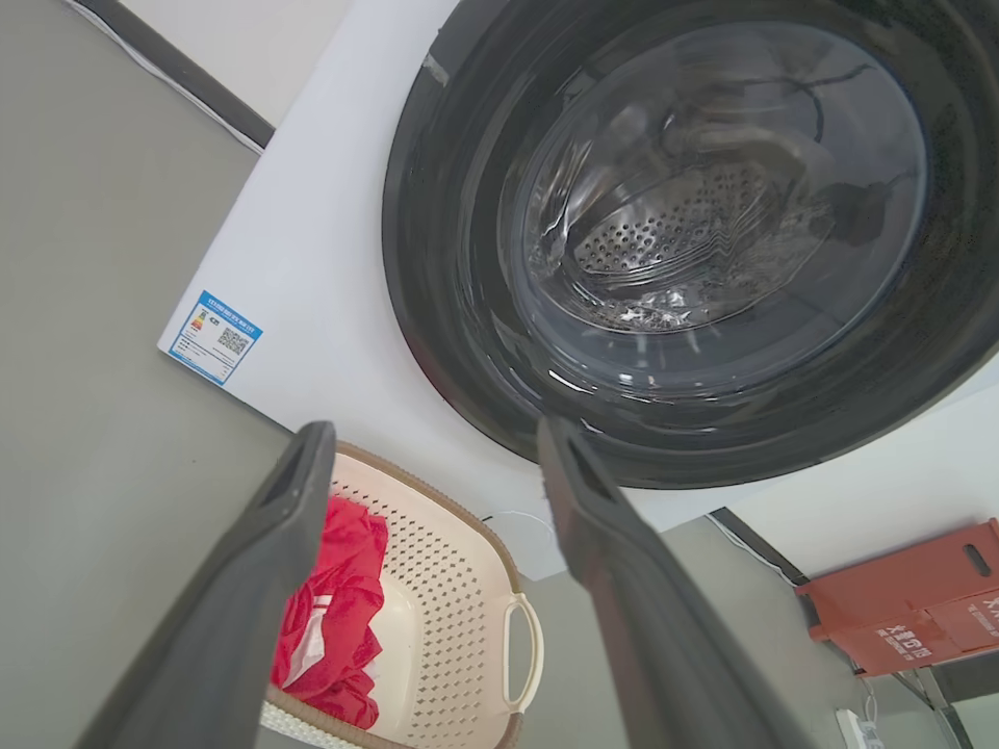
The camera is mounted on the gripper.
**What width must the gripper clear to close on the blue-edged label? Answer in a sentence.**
Width-wise, the blue-edged label comes in at 0.068 m.

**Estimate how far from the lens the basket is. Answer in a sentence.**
The basket appears at a camera distance of 0.589 m.

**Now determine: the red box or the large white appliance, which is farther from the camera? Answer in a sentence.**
Of the red box and the large white appliance, the camera is farther from the red box.

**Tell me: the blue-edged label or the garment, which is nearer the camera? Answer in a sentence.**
Depth-wise, of the blue-edged label and the garment, the nearer is the garment.

